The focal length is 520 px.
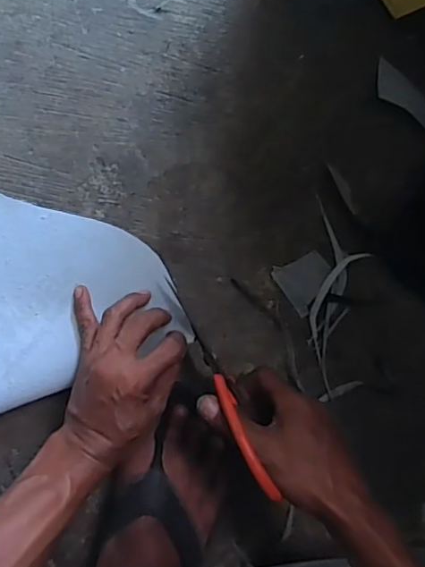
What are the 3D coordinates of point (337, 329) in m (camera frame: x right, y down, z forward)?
(0.123, 0.041, 0.583)

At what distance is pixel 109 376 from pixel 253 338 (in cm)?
17.9

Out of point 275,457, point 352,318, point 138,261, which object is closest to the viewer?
point 275,457

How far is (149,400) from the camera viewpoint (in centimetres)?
46.5

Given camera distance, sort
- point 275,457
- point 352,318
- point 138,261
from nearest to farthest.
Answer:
point 275,457 < point 138,261 < point 352,318

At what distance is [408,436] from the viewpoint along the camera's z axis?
0.62 meters

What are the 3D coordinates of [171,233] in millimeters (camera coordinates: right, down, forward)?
(-43, -53, 527)

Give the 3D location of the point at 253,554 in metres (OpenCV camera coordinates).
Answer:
(0.034, 0.265, 0.598)

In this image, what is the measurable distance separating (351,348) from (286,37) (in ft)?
1.08

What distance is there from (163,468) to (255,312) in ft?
0.57

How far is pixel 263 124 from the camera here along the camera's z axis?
0.53 meters

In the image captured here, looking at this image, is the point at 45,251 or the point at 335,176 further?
the point at 335,176

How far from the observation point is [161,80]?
499 mm

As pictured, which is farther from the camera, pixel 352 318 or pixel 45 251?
pixel 352 318

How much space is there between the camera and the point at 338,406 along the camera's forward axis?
1.942 feet

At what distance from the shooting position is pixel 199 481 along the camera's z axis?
1.789 ft

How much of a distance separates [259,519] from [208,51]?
47.6 centimetres

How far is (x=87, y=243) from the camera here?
1.668ft

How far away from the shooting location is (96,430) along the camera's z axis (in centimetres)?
45.0

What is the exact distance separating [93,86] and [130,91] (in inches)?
1.47

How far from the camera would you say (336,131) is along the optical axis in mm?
549

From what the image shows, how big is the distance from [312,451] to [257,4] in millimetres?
418

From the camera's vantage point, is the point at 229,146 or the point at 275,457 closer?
the point at 275,457
